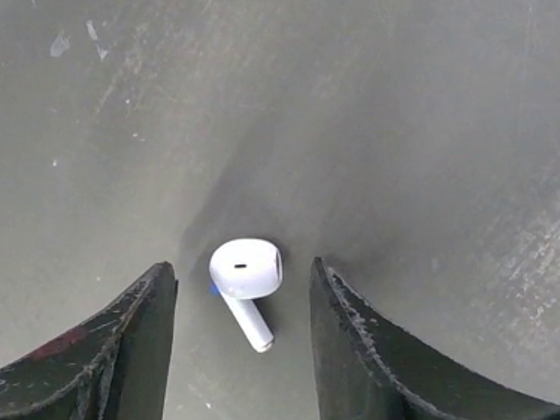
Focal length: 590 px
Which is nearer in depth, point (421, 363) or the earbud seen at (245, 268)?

Point (421, 363)

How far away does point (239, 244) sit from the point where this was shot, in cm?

About 14.8cm

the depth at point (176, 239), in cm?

About 15.8cm

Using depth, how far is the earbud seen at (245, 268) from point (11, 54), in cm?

About 8.5cm

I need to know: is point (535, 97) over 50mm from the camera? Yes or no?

Yes

